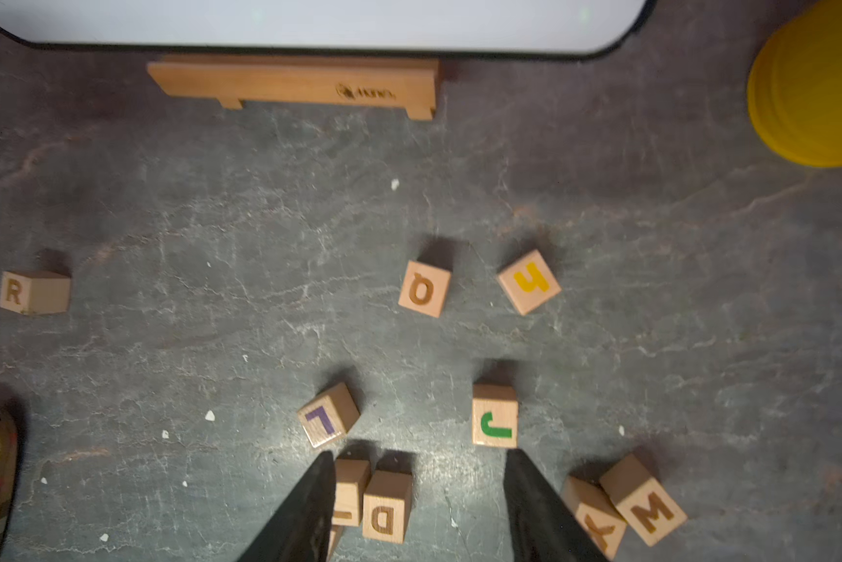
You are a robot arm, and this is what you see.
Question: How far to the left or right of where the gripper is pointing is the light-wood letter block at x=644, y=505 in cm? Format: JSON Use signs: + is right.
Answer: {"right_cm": 14.1}

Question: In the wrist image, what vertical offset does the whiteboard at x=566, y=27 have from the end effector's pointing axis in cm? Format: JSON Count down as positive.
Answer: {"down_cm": -12.4}

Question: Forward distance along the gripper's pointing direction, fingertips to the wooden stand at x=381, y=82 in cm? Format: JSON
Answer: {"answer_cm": 16.0}

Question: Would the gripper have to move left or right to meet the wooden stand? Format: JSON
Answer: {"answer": "left"}

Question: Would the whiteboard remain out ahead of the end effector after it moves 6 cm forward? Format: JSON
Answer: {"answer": true}

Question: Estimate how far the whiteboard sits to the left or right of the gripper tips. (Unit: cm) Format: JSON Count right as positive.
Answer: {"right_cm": 7.6}

